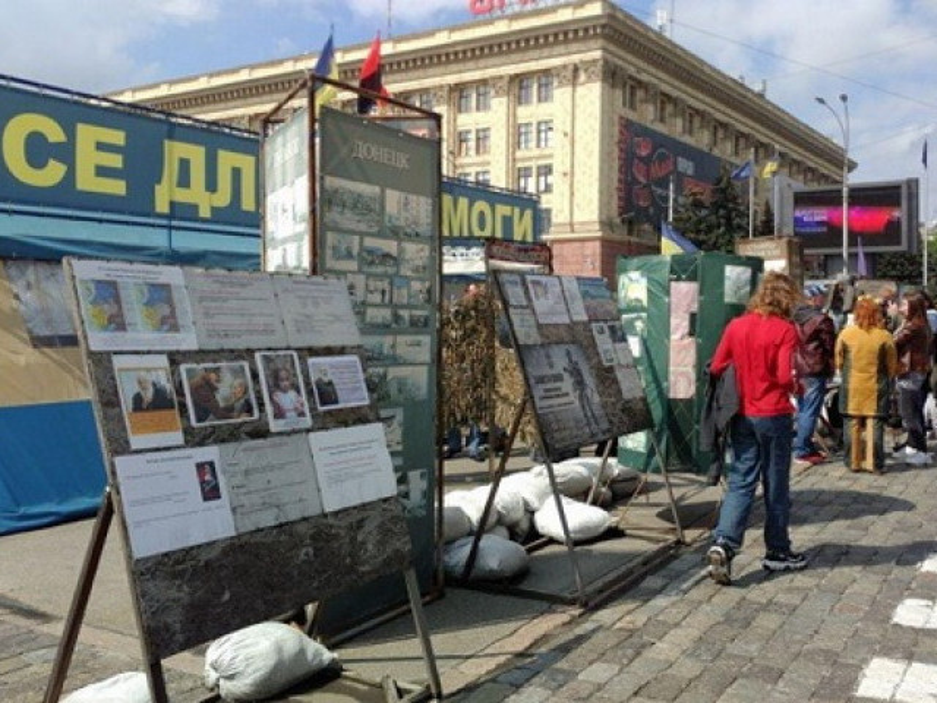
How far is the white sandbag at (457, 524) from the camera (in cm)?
614.1
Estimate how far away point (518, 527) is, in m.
6.89
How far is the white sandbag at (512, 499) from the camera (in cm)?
677.3
